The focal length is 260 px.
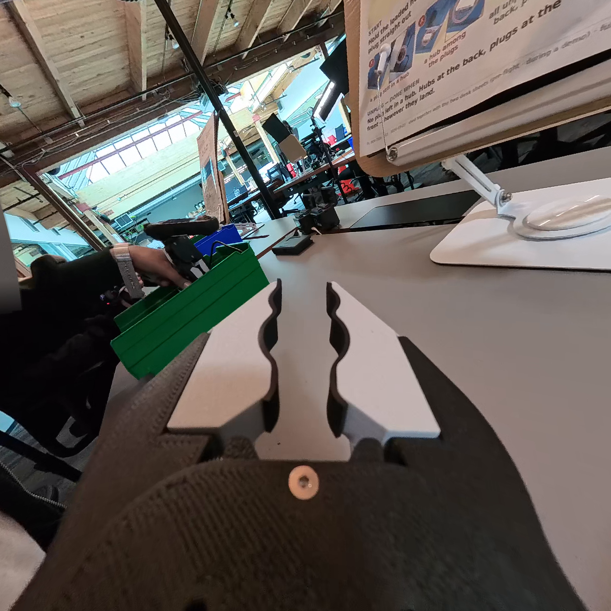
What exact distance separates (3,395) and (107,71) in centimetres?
587.4

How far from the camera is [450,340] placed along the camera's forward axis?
22.1 centimetres

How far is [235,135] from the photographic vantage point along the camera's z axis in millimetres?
1450

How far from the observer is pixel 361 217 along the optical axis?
61.5 centimetres

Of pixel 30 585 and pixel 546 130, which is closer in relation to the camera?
pixel 30 585

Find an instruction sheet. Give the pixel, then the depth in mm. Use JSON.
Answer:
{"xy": [463, 66], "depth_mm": 185}

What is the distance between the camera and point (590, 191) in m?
0.279

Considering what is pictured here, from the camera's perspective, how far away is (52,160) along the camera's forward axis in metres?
4.583

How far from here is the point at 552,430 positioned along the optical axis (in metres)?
0.143

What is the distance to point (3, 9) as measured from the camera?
2608 millimetres

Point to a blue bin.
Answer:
(218, 238)

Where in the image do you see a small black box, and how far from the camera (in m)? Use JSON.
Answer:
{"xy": [292, 246], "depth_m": 0.621}

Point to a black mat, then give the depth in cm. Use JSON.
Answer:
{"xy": [413, 211], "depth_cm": 48.3}

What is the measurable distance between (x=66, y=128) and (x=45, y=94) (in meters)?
0.750

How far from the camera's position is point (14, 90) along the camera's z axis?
3516 millimetres

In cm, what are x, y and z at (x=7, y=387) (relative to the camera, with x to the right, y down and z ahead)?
(-88.1, 24.2, 75.8)

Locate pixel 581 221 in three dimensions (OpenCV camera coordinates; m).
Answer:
(0.259, -0.079, 0.241)

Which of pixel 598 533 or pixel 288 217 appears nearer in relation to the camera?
pixel 598 533

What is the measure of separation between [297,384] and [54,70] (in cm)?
528.0

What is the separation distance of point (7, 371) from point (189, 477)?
42.77 inches

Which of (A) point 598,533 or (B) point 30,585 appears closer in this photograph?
(B) point 30,585

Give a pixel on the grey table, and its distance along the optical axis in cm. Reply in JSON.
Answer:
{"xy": [430, 330], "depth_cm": 24.0}
